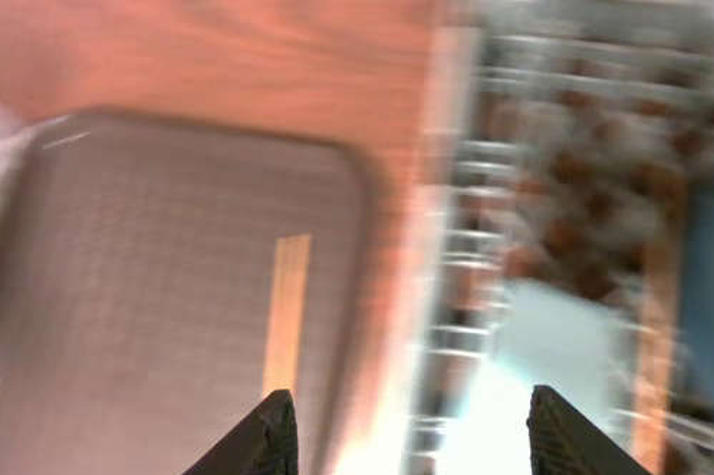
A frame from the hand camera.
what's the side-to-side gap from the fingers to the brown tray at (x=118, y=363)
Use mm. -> left 226
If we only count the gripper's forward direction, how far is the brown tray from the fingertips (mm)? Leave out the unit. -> 207
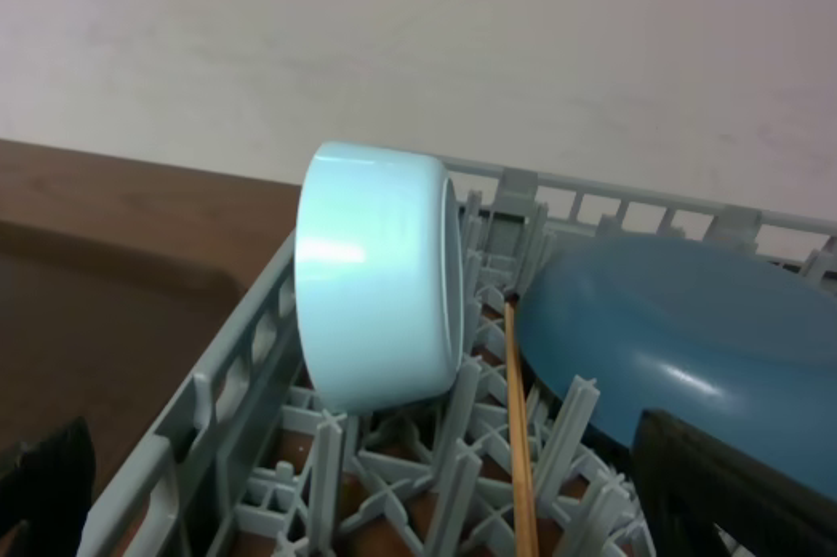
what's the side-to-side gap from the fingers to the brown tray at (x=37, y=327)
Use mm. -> left 230
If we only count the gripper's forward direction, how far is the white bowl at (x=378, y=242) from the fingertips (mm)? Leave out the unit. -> 93
